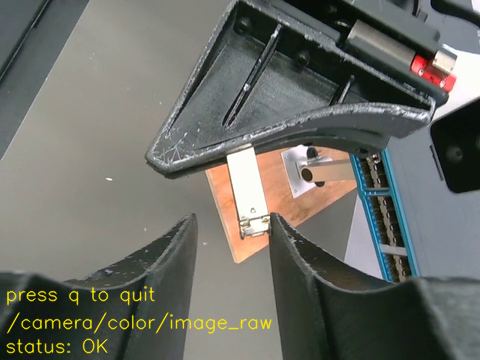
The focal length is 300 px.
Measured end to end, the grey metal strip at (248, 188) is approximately 3.9cm.
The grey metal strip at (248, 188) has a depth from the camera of 13.3cm.
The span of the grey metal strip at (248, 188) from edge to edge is 1.3cm.
